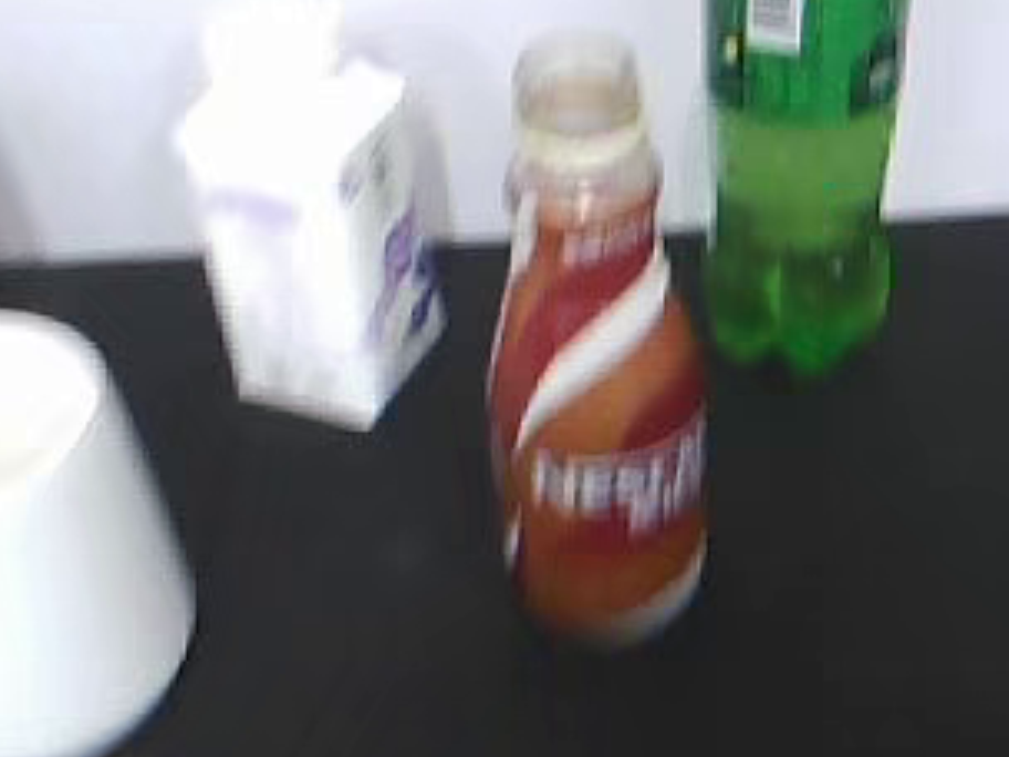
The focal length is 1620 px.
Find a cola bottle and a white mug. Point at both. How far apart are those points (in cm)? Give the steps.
Cola bottle: pixel (599, 376), depth ≈ 38.6 cm
White mug: pixel (24, 605), depth ≈ 38.8 cm
Difference in the image plane ≈ 14.7 cm
Depth difference = 38.8 − 38.6 = 0.2 cm
Total distance = √(difference in the image plane² + depth difference²) = √(14.7² + 0.2²) = 14.7 cm
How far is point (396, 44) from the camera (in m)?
0.568
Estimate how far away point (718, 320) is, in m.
0.535
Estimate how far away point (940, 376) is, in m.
0.509
